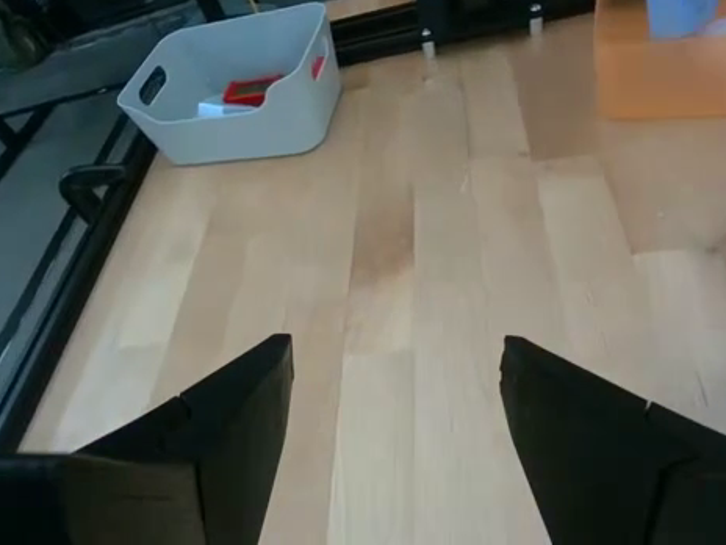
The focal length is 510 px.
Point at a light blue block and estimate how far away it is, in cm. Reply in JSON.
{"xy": [681, 5], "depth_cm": 37.8}
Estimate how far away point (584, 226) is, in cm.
34.5
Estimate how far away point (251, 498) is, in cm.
7.8
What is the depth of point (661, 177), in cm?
35.2
